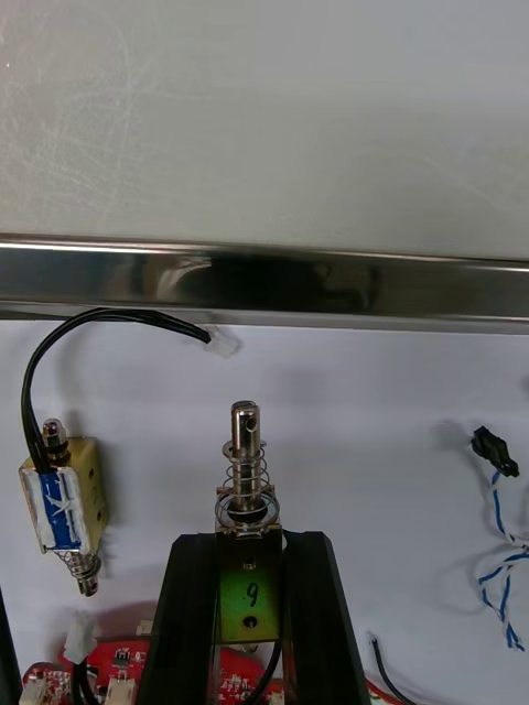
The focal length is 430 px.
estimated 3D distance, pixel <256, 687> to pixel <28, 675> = 7.5 cm
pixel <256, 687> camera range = 14.3 cm
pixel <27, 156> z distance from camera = 9.8 cm
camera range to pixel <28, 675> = 14.0 cm
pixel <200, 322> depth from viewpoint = 11.1 cm
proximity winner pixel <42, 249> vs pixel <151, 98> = pixel <42, 249>
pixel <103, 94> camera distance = 9.4 cm
